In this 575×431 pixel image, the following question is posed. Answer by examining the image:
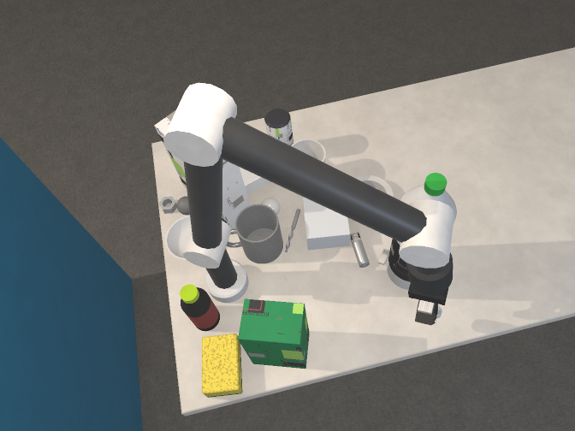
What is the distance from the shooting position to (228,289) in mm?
962

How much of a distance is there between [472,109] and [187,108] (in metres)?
0.840

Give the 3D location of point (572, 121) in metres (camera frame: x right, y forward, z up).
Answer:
(0.637, 1.126, 0.212)

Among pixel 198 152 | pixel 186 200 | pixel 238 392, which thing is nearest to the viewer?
pixel 198 152

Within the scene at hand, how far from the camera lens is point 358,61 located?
2.202m

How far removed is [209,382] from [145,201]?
118.9cm

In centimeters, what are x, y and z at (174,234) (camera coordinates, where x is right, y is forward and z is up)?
(-23.5, 105.7, -4.0)

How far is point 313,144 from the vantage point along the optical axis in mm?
1045

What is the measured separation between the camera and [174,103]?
2.175 metres

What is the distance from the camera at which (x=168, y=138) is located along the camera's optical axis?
0.535 m

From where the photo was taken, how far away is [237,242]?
1.021 m

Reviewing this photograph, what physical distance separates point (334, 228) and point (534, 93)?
0.605m

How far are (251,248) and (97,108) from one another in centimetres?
153.4

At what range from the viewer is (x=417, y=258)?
25.08 inches

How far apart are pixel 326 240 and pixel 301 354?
252 millimetres

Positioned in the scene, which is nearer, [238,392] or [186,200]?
[238,392]

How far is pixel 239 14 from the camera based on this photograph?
7.930ft

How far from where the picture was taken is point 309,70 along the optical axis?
2.202 metres

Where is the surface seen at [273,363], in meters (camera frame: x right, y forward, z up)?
(-0.025, 0.898, -0.261)

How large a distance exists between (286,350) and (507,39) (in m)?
1.948

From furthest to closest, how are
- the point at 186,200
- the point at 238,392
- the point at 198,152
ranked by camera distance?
1. the point at 186,200
2. the point at 238,392
3. the point at 198,152
